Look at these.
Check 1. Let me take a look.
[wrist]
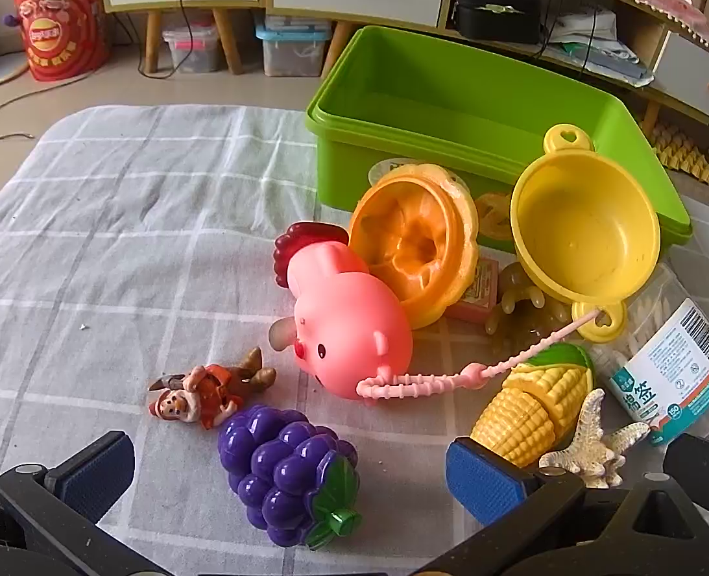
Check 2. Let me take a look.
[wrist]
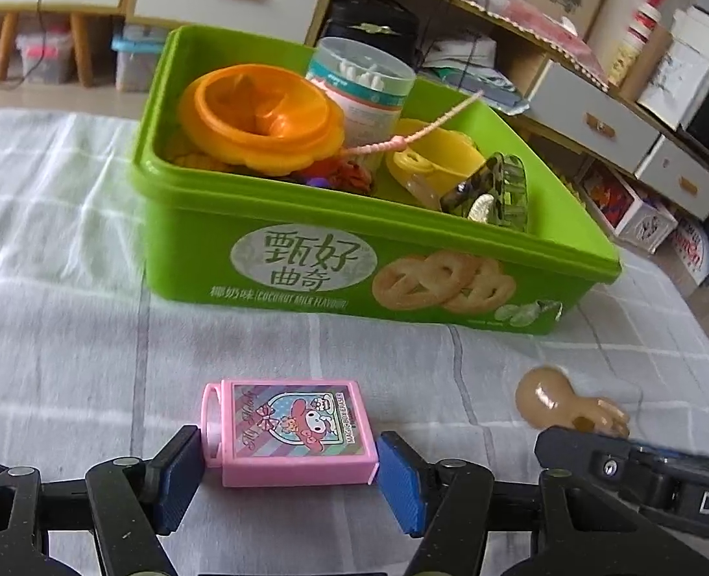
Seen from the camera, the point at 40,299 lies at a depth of 16.7 centimeters.
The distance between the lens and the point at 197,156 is 21.0 centimeters.
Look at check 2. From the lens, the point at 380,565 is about 14.7 centimeters away.
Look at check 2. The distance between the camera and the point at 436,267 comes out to 21.1 centimeters.
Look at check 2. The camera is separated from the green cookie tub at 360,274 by 20.5 centimeters.
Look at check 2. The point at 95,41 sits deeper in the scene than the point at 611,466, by 72.3 centimeters.
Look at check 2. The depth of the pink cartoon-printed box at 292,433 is 14.7 centimeters.
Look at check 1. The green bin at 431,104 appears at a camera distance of 41.2 centimeters.
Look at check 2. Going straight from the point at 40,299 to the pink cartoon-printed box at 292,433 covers 11.7 centimeters.
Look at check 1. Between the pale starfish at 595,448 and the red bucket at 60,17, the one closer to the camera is the pale starfish.
